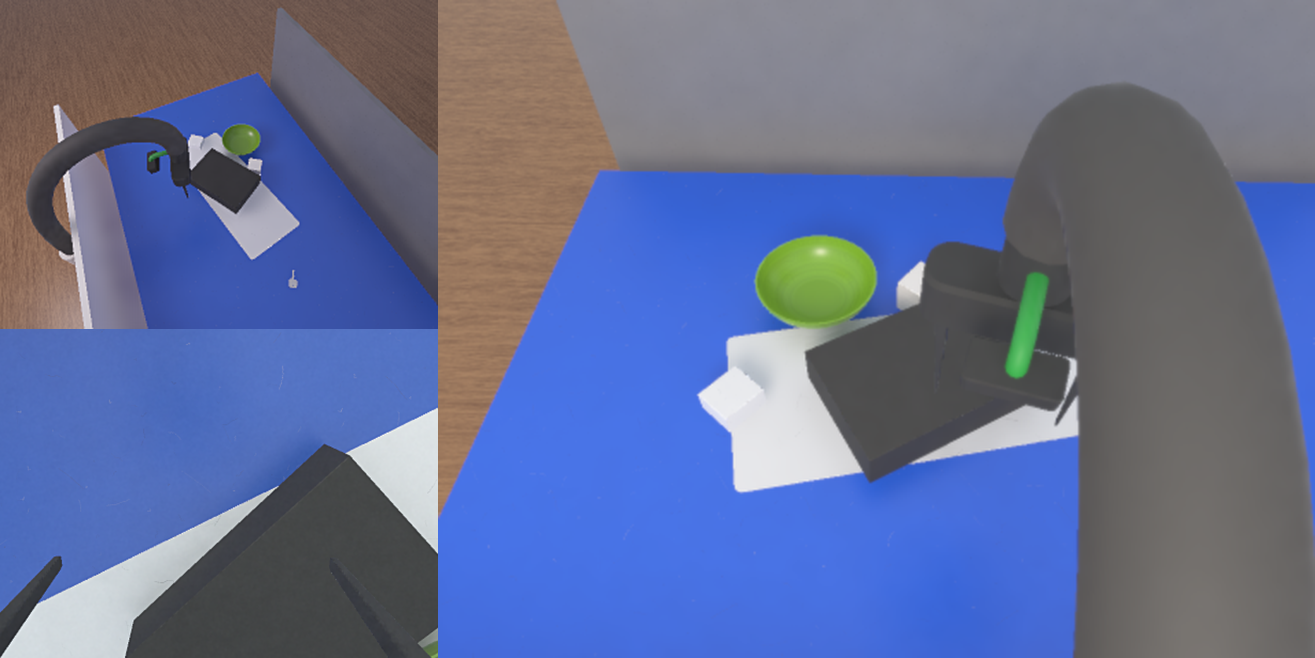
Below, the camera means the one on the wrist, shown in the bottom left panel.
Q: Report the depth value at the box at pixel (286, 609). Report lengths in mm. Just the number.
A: 311
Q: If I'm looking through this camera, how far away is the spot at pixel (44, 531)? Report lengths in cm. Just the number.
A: 33.8
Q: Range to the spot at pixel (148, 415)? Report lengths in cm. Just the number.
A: 31.8
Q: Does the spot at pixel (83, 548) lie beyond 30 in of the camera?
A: no
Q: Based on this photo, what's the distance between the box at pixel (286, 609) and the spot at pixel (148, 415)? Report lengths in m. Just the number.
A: 0.193
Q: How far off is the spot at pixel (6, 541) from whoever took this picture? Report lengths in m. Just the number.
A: 0.338
